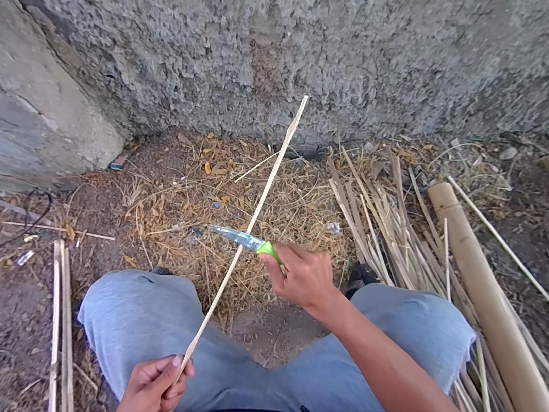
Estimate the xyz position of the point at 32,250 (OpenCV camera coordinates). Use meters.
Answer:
(-0.941, 0.173, 0.901)

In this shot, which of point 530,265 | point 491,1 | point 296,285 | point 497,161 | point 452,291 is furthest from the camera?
point 497,161

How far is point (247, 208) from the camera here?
0.965 metres

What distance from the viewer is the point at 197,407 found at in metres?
0.420

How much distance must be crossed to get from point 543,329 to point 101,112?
1.789 m

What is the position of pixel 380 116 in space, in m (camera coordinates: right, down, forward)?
(0.440, -0.370, 0.958)

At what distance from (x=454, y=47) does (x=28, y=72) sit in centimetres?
126.3

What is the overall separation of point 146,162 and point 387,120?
103.7 cm

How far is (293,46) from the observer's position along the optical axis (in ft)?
2.357

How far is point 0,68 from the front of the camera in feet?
1.938

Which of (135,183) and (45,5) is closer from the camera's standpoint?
(45,5)

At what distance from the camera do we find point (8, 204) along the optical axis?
97.4 centimetres

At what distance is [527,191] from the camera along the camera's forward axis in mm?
964

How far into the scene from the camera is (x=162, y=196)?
947 mm

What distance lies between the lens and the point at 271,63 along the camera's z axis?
0.770m

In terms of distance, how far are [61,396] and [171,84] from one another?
3.494ft

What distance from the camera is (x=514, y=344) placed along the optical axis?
0.659 meters

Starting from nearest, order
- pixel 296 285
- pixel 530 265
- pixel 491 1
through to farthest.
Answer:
1. pixel 296 285
2. pixel 491 1
3. pixel 530 265

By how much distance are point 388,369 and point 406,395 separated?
0.032m

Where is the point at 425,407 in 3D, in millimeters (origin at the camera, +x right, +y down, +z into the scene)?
(195, 260, 299)

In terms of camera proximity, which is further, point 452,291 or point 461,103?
point 461,103

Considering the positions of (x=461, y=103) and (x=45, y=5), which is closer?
(x=45, y=5)

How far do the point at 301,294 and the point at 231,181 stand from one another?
0.720 meters
